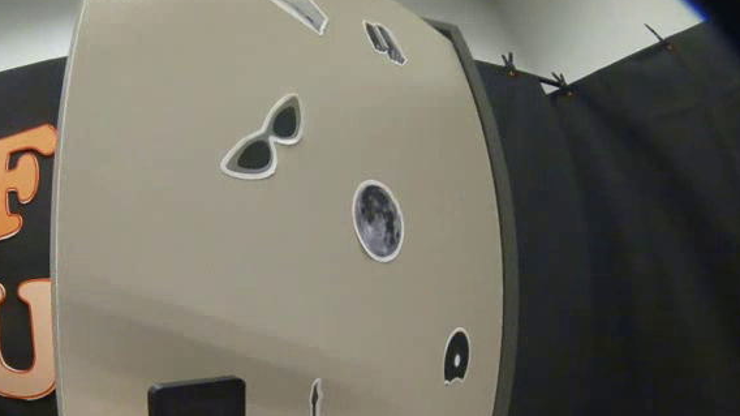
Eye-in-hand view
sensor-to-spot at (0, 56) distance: 0.862 m.
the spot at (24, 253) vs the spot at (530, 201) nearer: The spot at (24, 253).
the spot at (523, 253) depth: 1.052 m.
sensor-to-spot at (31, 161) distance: 0.725 m.
